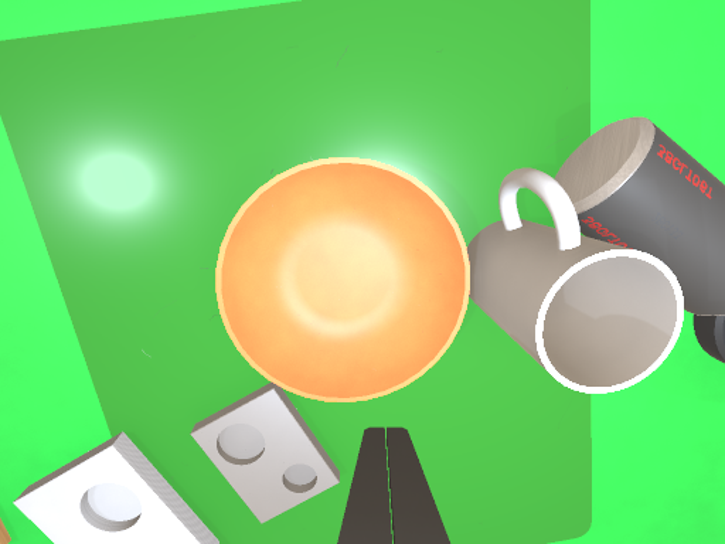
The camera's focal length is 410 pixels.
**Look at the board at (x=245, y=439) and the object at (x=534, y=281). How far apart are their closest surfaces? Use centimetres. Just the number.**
15

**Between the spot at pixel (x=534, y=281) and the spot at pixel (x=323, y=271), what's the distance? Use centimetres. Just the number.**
13

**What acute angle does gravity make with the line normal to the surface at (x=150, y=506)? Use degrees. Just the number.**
0

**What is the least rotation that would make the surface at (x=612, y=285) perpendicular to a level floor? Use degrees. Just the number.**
0

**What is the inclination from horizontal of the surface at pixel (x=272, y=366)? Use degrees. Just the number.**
61

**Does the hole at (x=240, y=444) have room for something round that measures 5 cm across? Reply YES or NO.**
NO

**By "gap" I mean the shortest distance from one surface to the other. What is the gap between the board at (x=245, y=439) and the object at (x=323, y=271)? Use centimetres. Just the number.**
3

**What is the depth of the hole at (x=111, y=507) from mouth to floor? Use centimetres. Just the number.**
1

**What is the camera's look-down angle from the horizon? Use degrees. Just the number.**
75

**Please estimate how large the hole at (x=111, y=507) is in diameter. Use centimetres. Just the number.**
4

